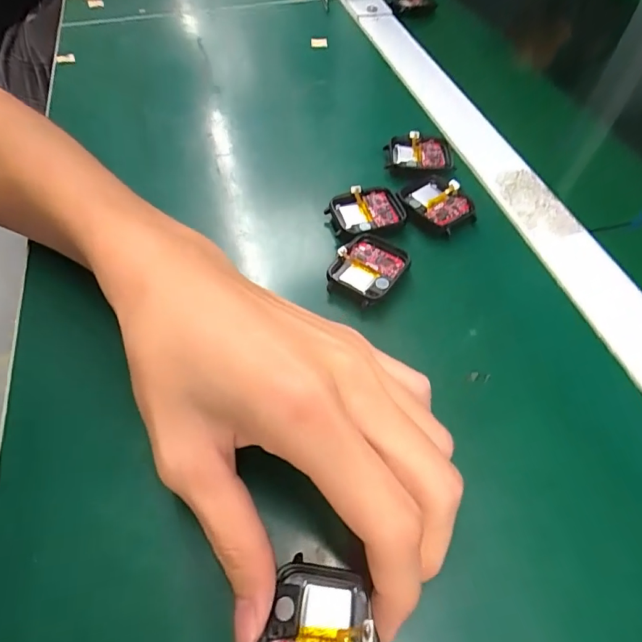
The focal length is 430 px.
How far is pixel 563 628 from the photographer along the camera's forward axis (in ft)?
0.550

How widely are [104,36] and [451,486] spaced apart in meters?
0.544

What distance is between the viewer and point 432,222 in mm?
268

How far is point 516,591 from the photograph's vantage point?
0.575 ft

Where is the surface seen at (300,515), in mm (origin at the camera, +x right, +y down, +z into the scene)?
(-9, 84, 187)

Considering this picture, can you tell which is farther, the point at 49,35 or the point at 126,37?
the point at 49,35

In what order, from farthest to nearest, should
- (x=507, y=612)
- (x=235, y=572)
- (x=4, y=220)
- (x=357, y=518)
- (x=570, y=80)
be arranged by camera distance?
(x=570, y=80) > (x=4, y=220) > (x=507, y=612) > (x=235, y=572) > (x=357, y=518)

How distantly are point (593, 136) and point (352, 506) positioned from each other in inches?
32.36

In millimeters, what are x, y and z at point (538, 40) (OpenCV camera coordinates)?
(655, -844, 1304)

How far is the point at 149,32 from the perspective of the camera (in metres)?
0.454

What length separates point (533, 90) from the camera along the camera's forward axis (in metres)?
1.001

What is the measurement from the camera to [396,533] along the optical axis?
125mm

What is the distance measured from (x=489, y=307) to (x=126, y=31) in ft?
1.519

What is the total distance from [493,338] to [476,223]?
0.083m

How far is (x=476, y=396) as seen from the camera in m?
0.211

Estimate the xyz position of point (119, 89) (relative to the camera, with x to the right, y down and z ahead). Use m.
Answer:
(-0.238, -0.274, 0.513)

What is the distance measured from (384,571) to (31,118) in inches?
11.80

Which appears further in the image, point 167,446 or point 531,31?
point 531,31

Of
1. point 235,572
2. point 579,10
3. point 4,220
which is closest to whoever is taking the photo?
point 235,572

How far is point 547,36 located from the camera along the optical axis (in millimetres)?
1273

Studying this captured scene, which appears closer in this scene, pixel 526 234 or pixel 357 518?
pixel 357 518

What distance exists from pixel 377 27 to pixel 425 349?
38.7 centimetres

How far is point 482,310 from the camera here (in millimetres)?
239
